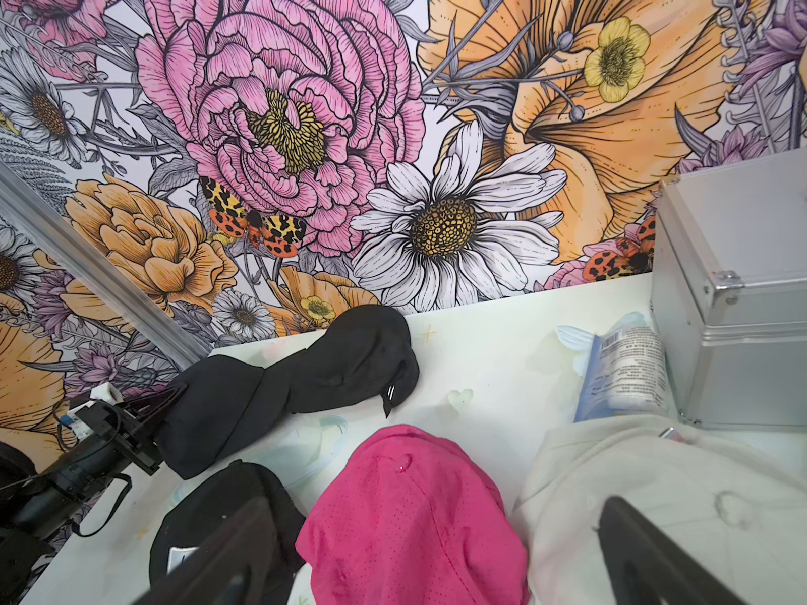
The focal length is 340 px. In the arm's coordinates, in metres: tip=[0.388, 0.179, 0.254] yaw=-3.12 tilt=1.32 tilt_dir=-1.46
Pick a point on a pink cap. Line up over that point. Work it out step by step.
Pink cap: pixel (409, 536)
Where the gripper would land: below the image
Gap right in the image ≈ -0.080 m
Gap up in the image ≈ 0.049 m
Image right, in the arm's axes = (cos(yaw), sin(yaw)) = (cos(-3.12), sin(-3.12)) = (-1.000, -0.022)
Image up, in the arm's axes = (-sin(yaw), cos(yaw)) = (0.022, -1.000)
Move = gap right × image right + gap up × image up = -0.080 × (-1.000, -0.022) + 0.049 × (0.022, -1.000) = (0.081, -0.047) m
New position = tip + move = (0.388, 0.179) + (0.081, -0.047) = (0.469, 0.132) m
Length of the move = √(0.081² + (-0.047)²) = 0.094 m
Lined up before the move (within 0.02 m)? 0.094 ≥ 0.02, so no
